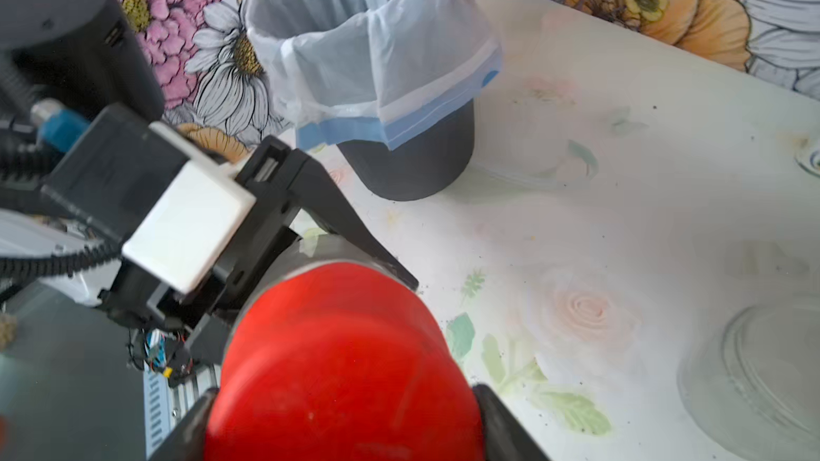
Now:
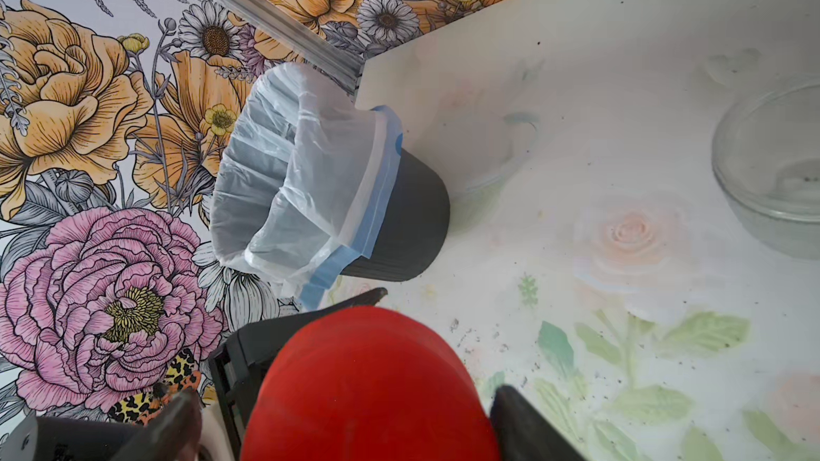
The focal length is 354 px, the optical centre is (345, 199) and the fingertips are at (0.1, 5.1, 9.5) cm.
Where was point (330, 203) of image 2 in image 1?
[401, 70]
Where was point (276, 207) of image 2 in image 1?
[352, 26]
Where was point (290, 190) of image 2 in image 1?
[379, 22]
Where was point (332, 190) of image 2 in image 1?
[413, 61]
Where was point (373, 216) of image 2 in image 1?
[421, 119]
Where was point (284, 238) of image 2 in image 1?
[334, 63]
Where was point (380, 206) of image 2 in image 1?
[431, 117]
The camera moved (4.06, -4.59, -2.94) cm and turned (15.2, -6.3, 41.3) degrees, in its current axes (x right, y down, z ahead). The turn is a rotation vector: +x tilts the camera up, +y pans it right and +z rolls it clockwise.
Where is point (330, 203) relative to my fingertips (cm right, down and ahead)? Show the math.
In image 1: (401, 70)
Lens distortion: small, but non-square pixels can throw off triangulation
Estimated depth ≈ 33.2 cm
Right of the camera = (x − centre x) × depth / focal length = (330 − 345) × 33.2 / 354 = -1.4 cm
Down from the camera = (y − centre y) × depth / focal length = (203 − 199) × 33.2 / 354 = 0.4 cm
From the fingertips = (right, down, depth) − fingertips = (-1.4, 0.4, 33.2) − (0.1, 5.1, 9.5) = (-1.5, -4.7, 23.7) cm
Is that point where the fingertips would close? no
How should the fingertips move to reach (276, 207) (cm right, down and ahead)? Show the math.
In image 1: (352, 26)
Lens distortion: small, but non-square pixels can throw off triangulation
Estimated depth ≈ 33.3 cm
Right of the camera = (x − centre x) × depth / focal length = (276 − 345) × 33.3 / 354 = -6.5 cm
Down from the camera = (y − centre y) × depth / focal length = (207 − 199) × 33.3 / 354 = 0.8 cm
From the fingertips = (right, down, depth) − fingertips = (-6.5, 0.8, 33.3) − (0.1, 5.1, 9.5) = (-6.6, -4.3, 23.8) cm
Is that point where the fingertips would close? no
